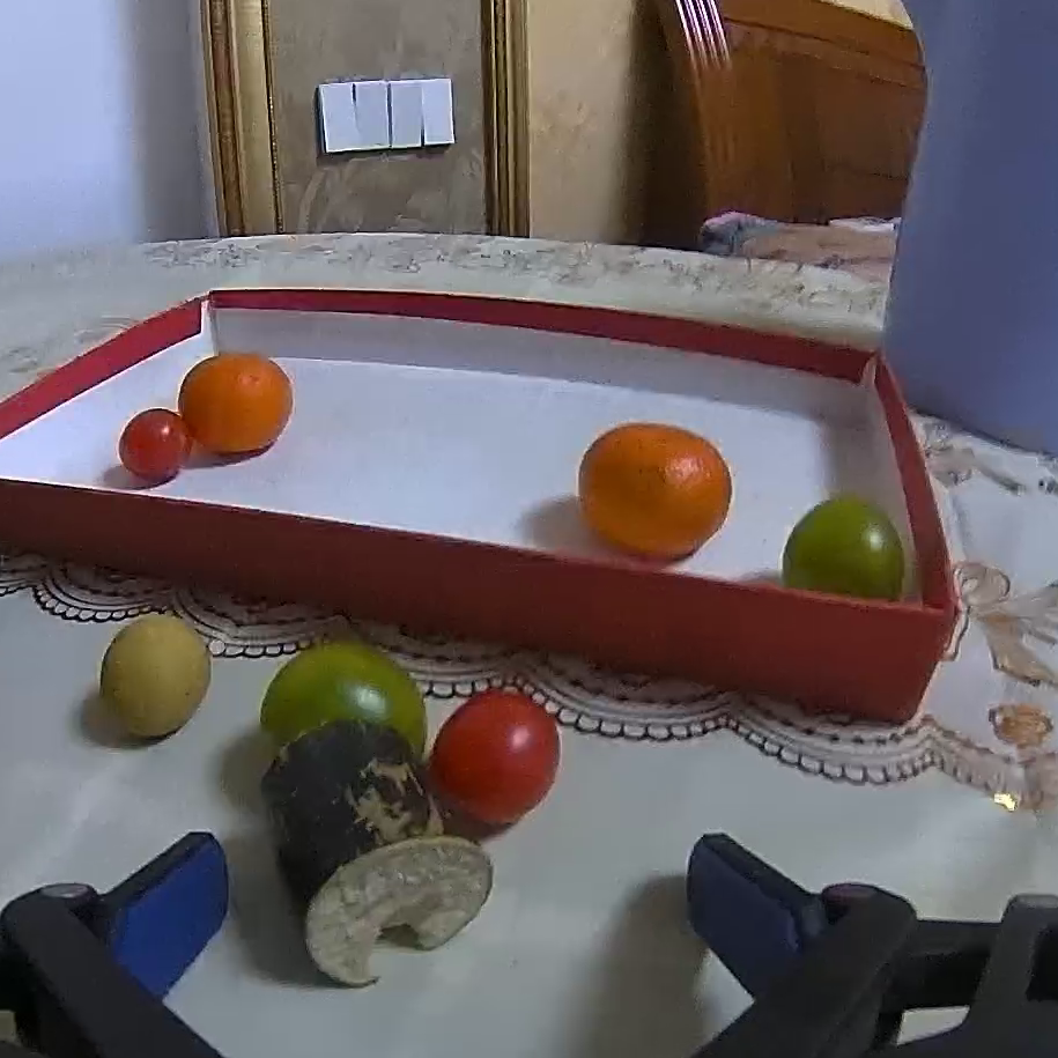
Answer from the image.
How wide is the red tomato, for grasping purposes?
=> 2.5 cm.
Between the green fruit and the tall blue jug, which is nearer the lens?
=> The green fruit.
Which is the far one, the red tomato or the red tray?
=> The red tray.
